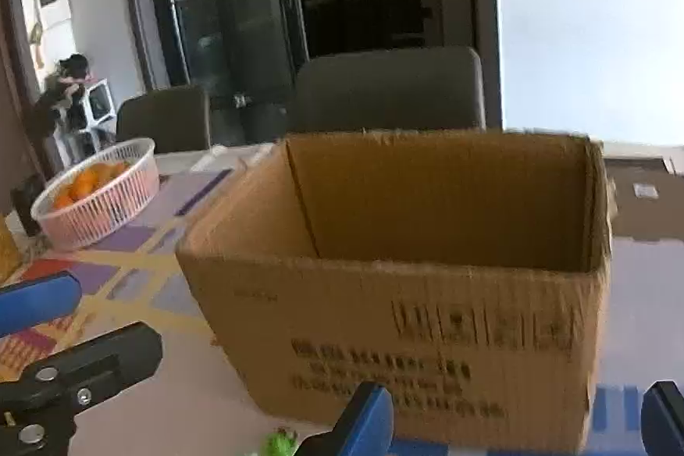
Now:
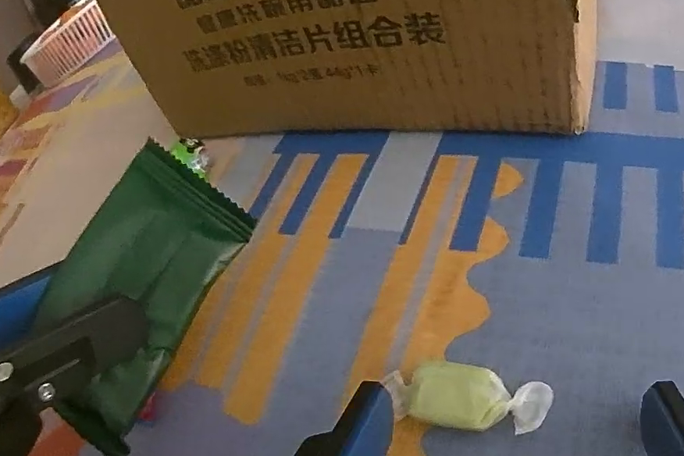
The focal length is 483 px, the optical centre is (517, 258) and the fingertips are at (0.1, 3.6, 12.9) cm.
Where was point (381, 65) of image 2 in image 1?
[455, 419]
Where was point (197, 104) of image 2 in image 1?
[290, 401]
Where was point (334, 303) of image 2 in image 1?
out of view
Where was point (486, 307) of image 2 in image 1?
out of view
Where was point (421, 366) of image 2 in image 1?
out of view
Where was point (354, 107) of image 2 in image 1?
[425, 431]
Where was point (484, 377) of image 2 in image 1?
out of view
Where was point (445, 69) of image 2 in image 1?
[499, 427]
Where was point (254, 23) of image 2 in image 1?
[361, 380]
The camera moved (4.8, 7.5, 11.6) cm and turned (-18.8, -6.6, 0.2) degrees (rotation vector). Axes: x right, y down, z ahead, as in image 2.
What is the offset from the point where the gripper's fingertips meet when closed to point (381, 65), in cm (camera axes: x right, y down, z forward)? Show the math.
Same point in image 1: (455, 419)
Lens distortion: too large to triangulate
Depth ≈ 16.7 cm
Right of the camera ≈ -5.1 cm
Down from the camera ≈ -7.3 cm
From the fingertips = (right, down, depth) − fingertips = (-5.1, -7.3, 16.7) − (0.1, 3.6, 12.9) = (-5.2, -10.9, 3.8) cm
Between the fingers? no
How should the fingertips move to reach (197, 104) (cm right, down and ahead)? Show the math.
Same point in image 1: (290, 401)
Lens distortion: too large to triangulate
Depth ≈ 20.0 cm
Right of the camera ≈ -16.6 cm
Down from the camera ≈ -8.0 cm
From the fingertips = (right, down, depth) − fingertips = (-16.6, -8.0, 20.0) − (0.1, 3.6, 12.9) = (-16.7, -11.6, 7.1) cm
Between the fingers? no
